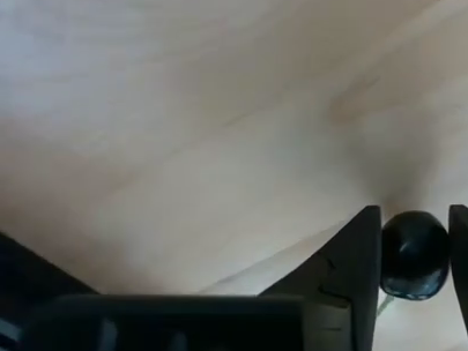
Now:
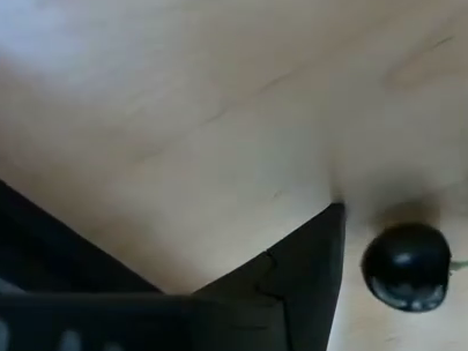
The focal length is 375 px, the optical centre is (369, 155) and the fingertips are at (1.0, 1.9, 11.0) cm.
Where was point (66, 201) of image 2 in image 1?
[43, 232]
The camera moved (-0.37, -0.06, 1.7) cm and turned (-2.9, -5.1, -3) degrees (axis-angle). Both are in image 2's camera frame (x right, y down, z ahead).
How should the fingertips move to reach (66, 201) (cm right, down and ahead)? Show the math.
Match in image 1: (43, 232)
Lens distortion: small
Without the rotation = (43, 232) rotated by (2.9, 5.1, 3) degrees = (97, 193)
Parallax in x = 97 - 66 = 31 px
Pixels from centre = 97 - 369 = -272 px
Depth = (focal length * move right - pixels from centre * move ahead) / parallax = (375 * (-0.37) - (-272) * 1.7) / 31 = (-138.75 - (-462.4)) / 31 = 323.65 / 31 = 10.4 cm
Right of the camera = (x - centre x) * depth / focal length = (66 - 369) * 10.4 / 375 = -8.4 cm
Down from the camera = (y - centre y) * depth / focal length = (201 - 155) * 10.4 / 375 = 1.3 cm
Offset = (right, down, depth) - fingertips = (-8.4, 1.3, 10.4) - (1.0, 1.9, 11.0) = (-9.4, -0.6, -0.6) cm
If I closed now, would that point be between the fingertips? no
